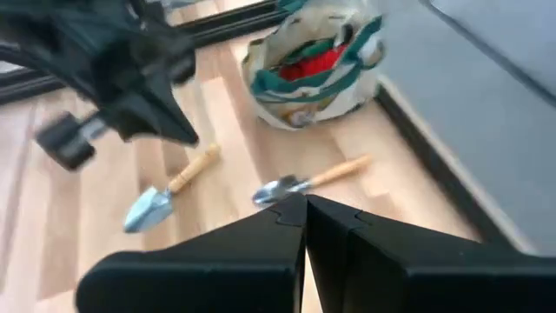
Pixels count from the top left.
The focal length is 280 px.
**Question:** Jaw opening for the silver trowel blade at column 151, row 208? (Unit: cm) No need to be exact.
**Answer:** approximately 5 cm

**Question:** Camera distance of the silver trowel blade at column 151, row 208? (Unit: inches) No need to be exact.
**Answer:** approximately 15 in

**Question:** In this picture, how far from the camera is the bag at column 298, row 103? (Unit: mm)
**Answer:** approximately 360 mm

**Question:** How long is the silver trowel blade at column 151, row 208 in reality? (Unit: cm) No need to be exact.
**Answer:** approximately 7 cm

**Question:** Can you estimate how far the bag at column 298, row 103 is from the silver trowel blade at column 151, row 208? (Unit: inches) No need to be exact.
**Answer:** approximately 10 in

